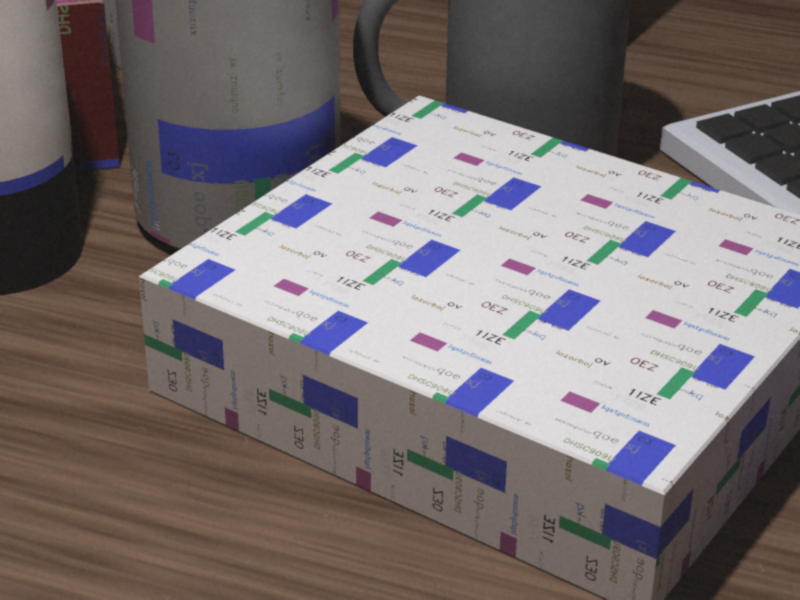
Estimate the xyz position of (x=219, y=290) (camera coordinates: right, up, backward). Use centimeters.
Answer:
(-5.5, 0.3, -50.9)

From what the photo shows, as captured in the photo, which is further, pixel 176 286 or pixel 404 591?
pixel 176 286

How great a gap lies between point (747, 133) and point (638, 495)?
268 mm

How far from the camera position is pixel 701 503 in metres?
0.462

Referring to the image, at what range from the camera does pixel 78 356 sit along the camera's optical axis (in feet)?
1.828

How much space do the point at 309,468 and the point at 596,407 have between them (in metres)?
0.098

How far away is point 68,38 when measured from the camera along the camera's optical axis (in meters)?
0.632

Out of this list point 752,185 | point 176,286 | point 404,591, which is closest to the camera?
point 404,591

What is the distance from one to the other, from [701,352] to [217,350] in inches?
5.78

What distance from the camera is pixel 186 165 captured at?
0.584 m

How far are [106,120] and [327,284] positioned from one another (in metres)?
0.182

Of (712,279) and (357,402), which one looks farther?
(712,279)

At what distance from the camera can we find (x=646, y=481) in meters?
0.434

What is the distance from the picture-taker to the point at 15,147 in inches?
22.07

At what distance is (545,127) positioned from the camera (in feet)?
2.049

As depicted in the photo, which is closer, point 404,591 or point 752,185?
point 404,591

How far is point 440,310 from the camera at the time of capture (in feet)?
1.644

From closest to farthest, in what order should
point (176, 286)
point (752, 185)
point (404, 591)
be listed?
1. point (404, 591)
2. point (176, 286)
3. point (752, 185)

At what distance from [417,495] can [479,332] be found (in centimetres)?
5.1

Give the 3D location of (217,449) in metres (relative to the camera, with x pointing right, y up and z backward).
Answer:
(-0.057, -0.047, -0.516)

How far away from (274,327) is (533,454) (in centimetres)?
9.1

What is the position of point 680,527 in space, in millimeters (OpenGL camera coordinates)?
(77, -62, -452)

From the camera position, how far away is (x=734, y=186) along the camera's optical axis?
2.107ft
